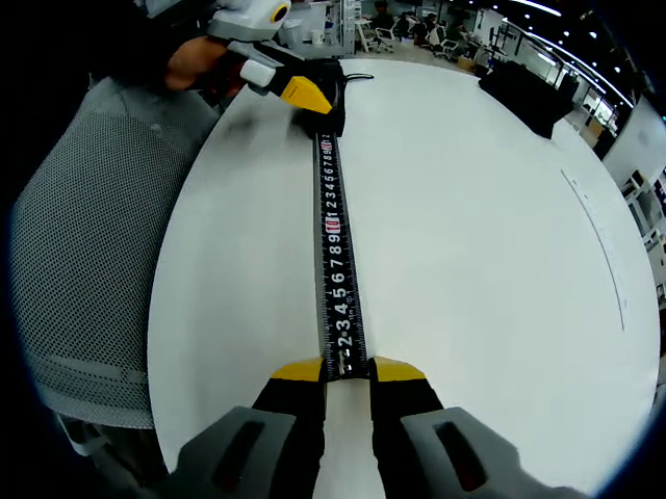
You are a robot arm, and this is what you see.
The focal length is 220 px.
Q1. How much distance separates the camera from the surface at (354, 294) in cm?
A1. about 13.3 cm

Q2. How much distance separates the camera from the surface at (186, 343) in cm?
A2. about 12.7 cm

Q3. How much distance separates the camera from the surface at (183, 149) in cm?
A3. about 22.3 cm

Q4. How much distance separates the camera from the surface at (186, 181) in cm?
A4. about 20.4 cm

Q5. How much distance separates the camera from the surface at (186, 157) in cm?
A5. about 23.0 cm

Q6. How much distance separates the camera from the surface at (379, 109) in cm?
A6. about 25.5 cm

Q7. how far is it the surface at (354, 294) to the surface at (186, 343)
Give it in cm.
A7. about 13.3 cm

